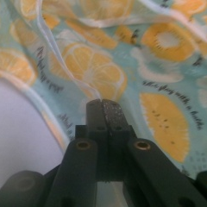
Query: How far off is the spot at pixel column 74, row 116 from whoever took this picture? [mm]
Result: The depth is 121 mm.
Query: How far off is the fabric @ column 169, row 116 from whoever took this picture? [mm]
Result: The depth is 118 mm.
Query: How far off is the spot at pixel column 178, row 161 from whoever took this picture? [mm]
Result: The depth is 102 mm.
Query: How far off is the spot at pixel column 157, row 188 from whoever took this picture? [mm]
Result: The depth is 53 mm.
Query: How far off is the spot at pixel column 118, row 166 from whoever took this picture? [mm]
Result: The depth is 81 mm.
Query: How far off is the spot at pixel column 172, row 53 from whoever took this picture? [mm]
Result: The depth is 165 mm.
